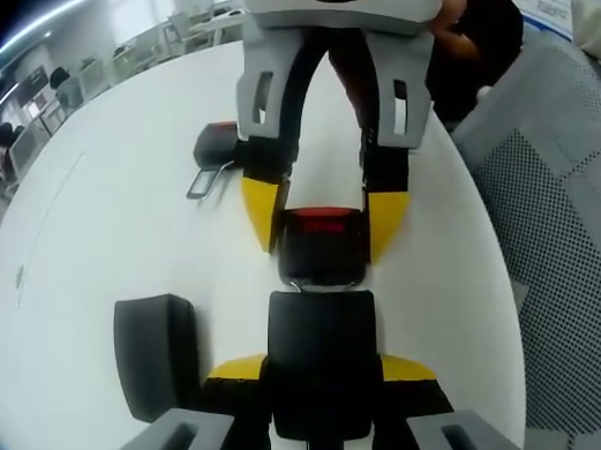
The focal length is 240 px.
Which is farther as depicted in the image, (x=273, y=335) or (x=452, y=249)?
(x=452, y=249)

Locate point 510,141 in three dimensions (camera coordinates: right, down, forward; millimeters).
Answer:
(191, -82, 154)

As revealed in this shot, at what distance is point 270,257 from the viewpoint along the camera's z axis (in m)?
0.156

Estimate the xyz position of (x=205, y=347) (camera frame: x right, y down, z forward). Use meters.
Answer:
(-0.058, 0.072, 0.126)

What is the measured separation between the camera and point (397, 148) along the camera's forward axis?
10.9 cm

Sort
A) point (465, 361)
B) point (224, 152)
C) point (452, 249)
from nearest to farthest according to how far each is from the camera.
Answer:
point (465, 361) → point (452, 249) → point (224, 152)

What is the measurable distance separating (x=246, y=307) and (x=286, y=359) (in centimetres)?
5.4

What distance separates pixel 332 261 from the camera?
127 millimetres

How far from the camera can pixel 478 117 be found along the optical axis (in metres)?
0.185

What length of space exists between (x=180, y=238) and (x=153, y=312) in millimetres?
70

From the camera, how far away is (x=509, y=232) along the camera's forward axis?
0.157 meters

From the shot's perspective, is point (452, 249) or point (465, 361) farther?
point (452, 249)

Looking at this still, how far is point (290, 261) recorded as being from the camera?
130mm

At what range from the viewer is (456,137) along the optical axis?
0.219 m

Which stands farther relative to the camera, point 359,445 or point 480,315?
point 480,315

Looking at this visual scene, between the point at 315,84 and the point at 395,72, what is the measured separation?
0.225 m

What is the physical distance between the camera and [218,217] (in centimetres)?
17.7

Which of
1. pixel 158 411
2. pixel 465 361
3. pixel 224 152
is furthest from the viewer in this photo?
pixel 224 152

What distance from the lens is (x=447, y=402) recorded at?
55 mm

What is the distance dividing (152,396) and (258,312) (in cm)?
8.3

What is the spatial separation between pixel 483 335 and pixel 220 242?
0.190 m

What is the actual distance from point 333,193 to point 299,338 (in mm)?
114

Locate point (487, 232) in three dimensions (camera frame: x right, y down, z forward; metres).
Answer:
(0.147, 0.004, 0.153)
